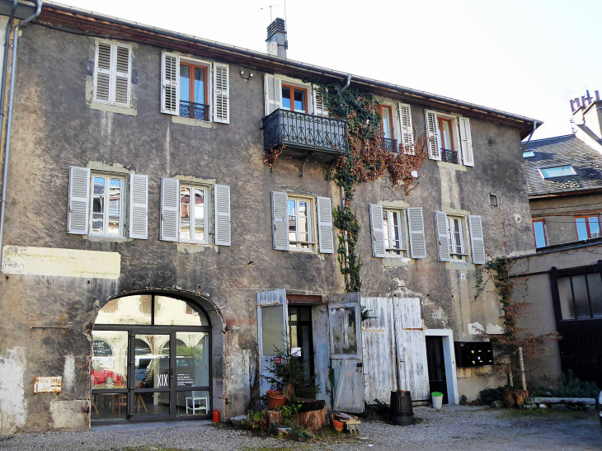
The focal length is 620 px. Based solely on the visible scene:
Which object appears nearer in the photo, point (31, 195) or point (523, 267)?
point (31, 195)

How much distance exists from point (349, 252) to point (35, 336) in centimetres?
721

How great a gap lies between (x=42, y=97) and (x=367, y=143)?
773cm

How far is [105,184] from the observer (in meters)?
12.4

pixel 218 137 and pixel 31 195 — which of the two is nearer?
pixel 31 195

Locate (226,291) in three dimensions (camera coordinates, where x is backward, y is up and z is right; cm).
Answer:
(-1312, -140, -159)

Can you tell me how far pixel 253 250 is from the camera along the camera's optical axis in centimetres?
1360

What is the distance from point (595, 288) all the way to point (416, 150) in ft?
18.8

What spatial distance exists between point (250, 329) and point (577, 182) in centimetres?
1391

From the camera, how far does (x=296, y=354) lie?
14133 mm

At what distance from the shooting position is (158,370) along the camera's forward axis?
12836 millimetres

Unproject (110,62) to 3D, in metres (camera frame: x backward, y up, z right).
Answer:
(-12.79, 3.38, -3.93)

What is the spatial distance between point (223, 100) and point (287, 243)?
11.6 feet

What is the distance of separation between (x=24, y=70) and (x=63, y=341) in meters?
5.21

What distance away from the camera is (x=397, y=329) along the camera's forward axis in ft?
49.6

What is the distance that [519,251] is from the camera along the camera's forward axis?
58.4 ft

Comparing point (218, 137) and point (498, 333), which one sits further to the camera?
point (498, 333)

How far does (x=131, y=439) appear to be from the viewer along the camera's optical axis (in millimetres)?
10430

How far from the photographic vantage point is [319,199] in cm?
1480

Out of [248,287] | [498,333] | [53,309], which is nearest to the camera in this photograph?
[53,309]

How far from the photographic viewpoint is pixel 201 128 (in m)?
13.6

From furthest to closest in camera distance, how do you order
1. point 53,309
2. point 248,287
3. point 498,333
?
point 498,333 → point 248,287 → point 53,309

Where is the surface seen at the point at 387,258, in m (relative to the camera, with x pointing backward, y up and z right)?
(-15.48, -0.83, 2.16)
